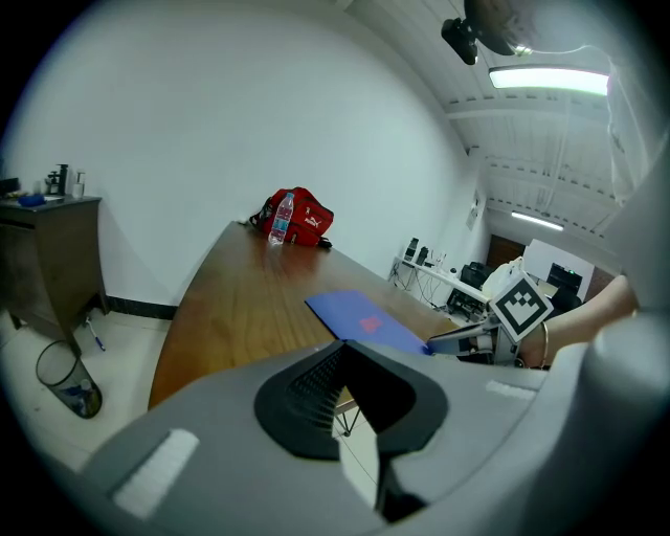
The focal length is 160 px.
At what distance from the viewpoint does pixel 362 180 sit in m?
1.073

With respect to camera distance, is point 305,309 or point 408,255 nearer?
point 305,309

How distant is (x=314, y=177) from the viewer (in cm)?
90.5

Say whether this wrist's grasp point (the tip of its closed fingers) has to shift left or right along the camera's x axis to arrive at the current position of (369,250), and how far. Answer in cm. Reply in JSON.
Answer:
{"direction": "right", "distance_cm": 26.6}

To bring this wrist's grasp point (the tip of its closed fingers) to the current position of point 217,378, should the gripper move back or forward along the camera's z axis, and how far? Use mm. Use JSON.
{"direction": "back", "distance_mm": 53}

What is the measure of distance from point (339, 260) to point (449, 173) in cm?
202.3

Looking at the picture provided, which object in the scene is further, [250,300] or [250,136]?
[250,136]

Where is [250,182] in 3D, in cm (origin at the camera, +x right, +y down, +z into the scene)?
(-47.7, -46.2, 74.1)

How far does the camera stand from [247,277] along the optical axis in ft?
0.973

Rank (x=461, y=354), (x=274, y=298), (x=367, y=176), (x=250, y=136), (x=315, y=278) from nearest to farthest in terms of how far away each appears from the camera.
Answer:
(x=461, y=354), (x=274, y=298), (x=315, y=278), (x=250, y=136), (x=367, y=176)

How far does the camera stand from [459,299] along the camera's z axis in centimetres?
250.3

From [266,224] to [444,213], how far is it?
83.77 inches

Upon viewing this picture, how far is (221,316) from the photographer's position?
0.179m

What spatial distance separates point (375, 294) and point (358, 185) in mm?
932

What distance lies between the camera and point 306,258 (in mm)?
567

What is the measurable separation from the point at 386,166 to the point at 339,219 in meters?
0.604

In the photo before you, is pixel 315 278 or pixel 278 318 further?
pixel 315 278

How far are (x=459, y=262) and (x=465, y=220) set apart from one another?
2.455 ft

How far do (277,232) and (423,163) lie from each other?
5.181ft

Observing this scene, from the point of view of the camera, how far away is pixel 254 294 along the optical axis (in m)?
0.254

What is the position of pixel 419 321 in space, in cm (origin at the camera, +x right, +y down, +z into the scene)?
(19.4, 13.2, 34.3)

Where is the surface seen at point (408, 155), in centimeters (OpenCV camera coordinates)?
(63.9, -100.9, 118.3)

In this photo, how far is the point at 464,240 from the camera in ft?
6.733

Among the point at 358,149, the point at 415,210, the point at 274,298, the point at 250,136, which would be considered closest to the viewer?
the point at 274,298

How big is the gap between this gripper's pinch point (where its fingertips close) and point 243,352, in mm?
125

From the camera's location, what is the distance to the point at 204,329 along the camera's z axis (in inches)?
5.84

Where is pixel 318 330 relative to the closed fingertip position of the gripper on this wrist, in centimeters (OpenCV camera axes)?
(-3.7, 4.2, 11.7)
